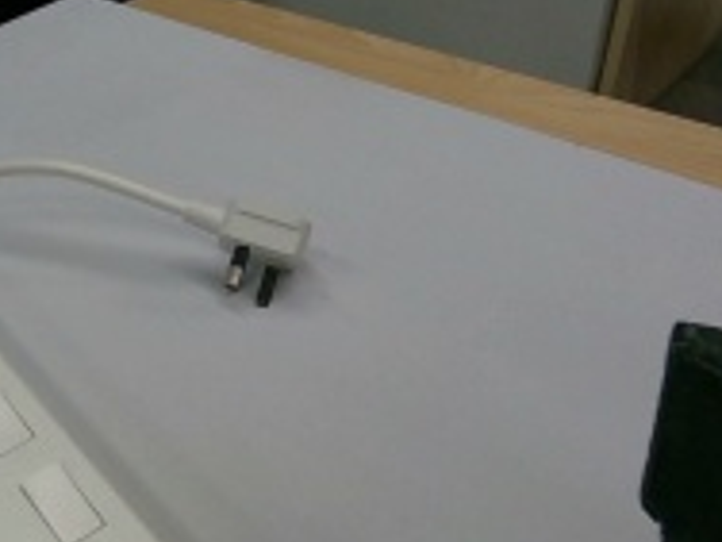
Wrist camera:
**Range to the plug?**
Approx. 33.8 centimetres.

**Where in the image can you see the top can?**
Can't see any top can.

